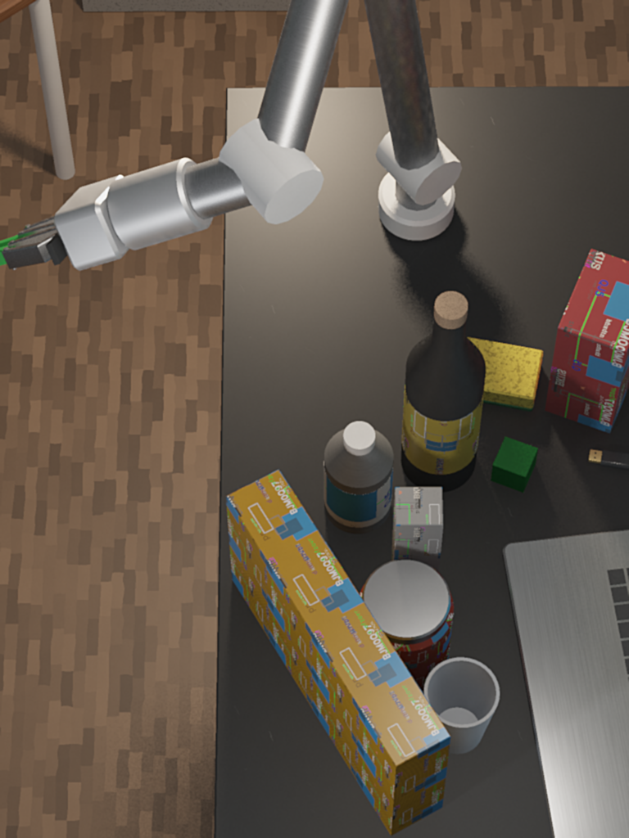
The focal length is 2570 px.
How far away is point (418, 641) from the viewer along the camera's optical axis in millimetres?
2361

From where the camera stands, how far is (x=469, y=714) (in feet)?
8.05

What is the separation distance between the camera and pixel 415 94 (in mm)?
2487

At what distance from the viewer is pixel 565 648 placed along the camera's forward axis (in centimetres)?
247.7

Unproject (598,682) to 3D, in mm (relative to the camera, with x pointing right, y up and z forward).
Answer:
(272, -252, 2461)

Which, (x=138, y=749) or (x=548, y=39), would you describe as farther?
(x=548, y=39)

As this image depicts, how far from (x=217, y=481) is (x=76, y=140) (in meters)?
0.61

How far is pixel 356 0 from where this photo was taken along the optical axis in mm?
3913

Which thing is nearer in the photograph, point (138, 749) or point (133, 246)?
point (133, 246)

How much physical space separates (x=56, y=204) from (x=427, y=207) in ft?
3.82

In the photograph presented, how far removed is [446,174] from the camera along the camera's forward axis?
2.64 meters

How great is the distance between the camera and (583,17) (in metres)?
3.90

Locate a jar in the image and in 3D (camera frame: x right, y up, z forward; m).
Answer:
(412,613), at (0.090, -0.179, 2.365)

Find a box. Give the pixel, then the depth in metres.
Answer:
(337, 653), 2.290 metres

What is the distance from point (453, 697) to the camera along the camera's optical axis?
2.44 meters

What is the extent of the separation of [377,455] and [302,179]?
41.1 centimetres

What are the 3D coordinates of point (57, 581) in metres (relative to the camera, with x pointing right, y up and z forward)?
(-0.345, -0.218, 3.449)

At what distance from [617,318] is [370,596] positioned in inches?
14.54

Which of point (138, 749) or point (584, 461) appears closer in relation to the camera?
point (584, 461)
